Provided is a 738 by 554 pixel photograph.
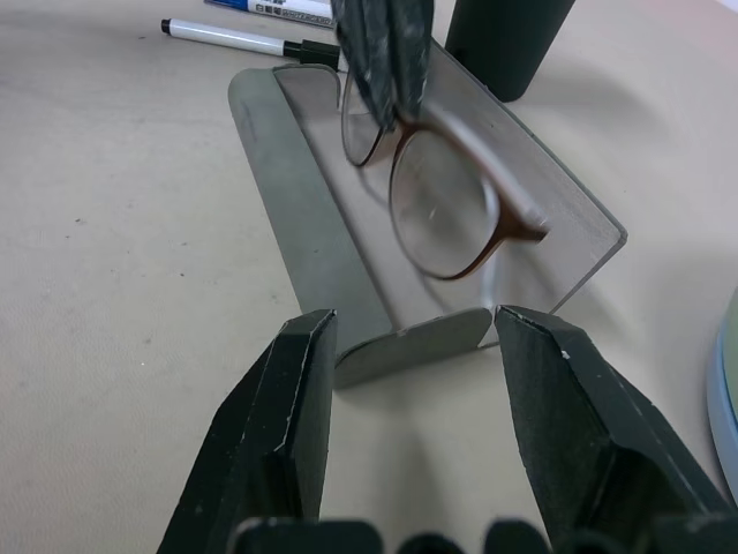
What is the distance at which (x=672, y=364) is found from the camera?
0.582 ft

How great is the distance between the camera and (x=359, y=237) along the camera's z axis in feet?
0.63

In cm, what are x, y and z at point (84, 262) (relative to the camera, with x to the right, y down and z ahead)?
(-10.0, -0.6, 16.3)

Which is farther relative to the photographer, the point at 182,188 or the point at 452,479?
the point at 182,188

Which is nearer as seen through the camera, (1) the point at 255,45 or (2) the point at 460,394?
(2) the point at 460,394

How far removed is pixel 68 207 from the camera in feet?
0.58

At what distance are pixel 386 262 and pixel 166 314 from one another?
0.09 m

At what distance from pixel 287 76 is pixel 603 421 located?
0.661 feet

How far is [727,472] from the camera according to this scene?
0.459 ft

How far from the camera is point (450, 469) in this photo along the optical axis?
0.457 feet

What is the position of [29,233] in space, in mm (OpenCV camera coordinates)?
(-123, -17, 167)

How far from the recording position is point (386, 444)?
0.460ft

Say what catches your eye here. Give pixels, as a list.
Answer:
- glasses [444, 203]

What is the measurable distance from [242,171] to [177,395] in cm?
11.0

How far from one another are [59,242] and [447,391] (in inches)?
5.93

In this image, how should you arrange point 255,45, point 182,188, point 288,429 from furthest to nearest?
point 255,45 > point 182,188 > point 288,429

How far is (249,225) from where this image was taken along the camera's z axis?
18.8cm

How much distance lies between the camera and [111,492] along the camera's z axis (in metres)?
0.12
